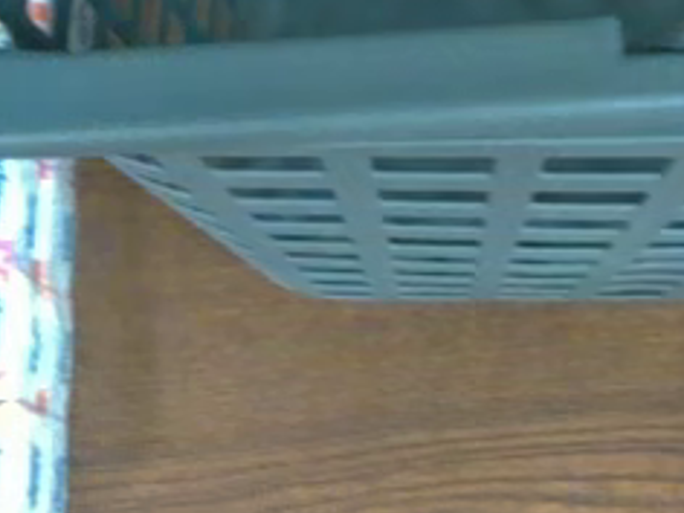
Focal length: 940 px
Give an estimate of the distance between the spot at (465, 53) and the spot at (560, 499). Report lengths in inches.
around 11.2 inches
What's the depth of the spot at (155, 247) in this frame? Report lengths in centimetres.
around 43.1 centimetres
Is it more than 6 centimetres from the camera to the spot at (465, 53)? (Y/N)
Y
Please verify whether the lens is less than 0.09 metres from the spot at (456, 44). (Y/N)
N
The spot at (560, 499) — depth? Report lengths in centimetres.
around 37.8 centimetres
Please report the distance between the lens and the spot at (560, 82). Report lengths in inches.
around 5.1 inches
